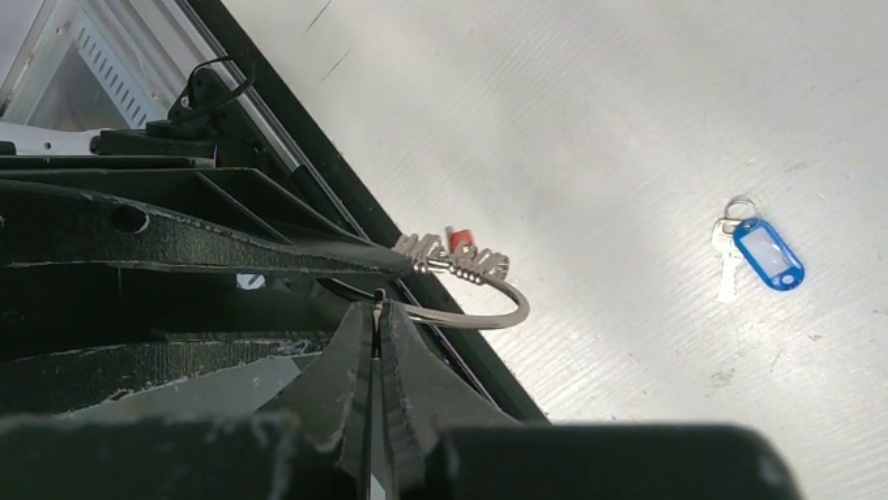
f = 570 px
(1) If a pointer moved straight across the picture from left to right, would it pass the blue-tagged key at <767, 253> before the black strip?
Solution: no
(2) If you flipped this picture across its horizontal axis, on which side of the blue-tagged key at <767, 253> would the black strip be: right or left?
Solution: left
